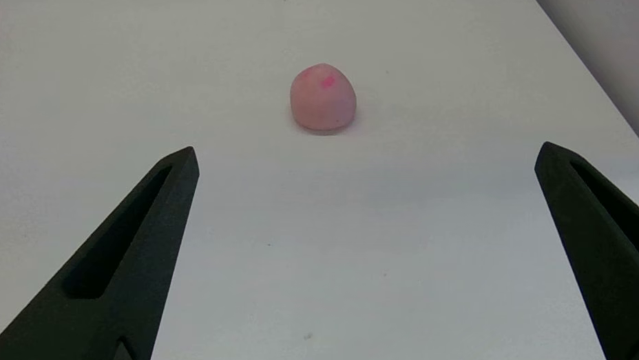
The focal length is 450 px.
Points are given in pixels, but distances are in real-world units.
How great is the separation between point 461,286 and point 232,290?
0.149m

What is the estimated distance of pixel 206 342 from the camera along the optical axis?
265 millimetres

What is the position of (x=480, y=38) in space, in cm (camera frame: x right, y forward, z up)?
(19.1, 52.4, 16.7)

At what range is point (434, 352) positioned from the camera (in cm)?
25.8

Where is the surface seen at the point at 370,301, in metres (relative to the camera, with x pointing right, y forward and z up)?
(0.033, 0.282, -0.077)

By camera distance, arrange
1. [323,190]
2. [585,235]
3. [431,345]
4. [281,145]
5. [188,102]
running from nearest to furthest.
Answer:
[585,235] → [431,345] → [323,190] → [281,145] → [188,102]

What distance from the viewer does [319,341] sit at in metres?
0.264

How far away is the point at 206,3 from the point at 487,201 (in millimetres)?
462

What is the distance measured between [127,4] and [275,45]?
23.9 centimetres

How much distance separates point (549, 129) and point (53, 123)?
0.461 metres

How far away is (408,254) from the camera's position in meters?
0.308

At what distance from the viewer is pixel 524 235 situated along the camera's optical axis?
318 millimetres

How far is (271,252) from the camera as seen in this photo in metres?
0.310

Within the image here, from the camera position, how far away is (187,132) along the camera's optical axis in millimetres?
406

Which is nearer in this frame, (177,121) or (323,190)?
(323,190)

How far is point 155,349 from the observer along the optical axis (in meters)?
0.260

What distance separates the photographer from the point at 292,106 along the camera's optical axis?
1.326 ft

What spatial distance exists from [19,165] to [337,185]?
27.0 cm

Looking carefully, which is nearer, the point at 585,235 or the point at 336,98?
the point at 585,235

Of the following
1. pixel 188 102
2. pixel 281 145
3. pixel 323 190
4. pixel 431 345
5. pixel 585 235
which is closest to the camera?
pixel 585 235

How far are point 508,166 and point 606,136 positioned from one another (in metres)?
0.109

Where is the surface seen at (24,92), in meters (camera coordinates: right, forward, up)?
(-0.303, 0.457, 0.090)

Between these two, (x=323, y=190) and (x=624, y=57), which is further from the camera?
(x=624, y=57)
